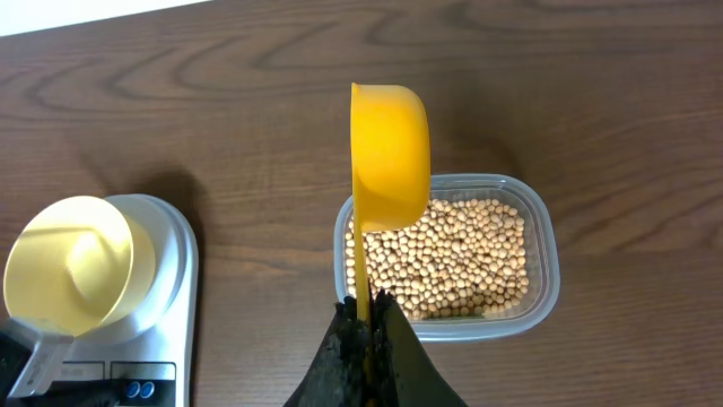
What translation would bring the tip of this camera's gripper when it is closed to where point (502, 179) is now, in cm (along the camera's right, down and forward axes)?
(10.9, -5.2, 18.2)

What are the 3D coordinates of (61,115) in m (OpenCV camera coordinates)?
(-0.369, -0.107, 0.452)

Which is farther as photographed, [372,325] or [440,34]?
[440,34]

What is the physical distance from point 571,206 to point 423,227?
5.99 inches

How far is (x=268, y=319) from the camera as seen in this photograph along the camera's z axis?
1.141ft

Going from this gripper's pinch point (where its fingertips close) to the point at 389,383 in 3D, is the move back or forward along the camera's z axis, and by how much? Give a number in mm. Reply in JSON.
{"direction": "back", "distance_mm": 33}

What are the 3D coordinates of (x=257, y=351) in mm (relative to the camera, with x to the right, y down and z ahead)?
(-94, 140, 342)

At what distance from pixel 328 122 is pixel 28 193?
1.204 feet

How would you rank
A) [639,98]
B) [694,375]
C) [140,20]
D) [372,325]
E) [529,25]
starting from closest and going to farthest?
[372,325]
[694,375]
[639,98]
[529,25]
[140,20]

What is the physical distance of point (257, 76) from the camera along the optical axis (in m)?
0.423

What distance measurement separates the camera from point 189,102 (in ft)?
1.403

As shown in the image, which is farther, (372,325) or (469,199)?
(469,199)

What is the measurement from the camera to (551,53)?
1.246ft

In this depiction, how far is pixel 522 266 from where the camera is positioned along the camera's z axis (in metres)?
0.286

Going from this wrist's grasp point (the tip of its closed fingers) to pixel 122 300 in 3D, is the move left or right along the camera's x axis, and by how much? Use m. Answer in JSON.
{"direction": "left", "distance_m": 0.187}

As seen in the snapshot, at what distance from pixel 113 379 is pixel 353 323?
1.177 ft

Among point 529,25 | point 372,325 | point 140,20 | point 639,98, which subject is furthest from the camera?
point 140,20

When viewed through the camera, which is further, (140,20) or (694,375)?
(140,20)

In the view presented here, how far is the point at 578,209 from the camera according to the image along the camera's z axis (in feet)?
1.094

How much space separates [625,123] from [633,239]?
113 millimetres

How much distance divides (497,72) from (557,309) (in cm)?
23.9

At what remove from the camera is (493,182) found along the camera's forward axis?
279 millimetres

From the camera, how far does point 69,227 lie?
33.1 cm

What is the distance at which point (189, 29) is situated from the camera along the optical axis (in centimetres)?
45.6

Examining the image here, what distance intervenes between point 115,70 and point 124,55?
0.022 metres

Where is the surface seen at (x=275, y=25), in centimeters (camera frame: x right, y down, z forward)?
(-10.0, -21.2, 43.9)

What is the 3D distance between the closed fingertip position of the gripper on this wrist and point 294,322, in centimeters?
26.8
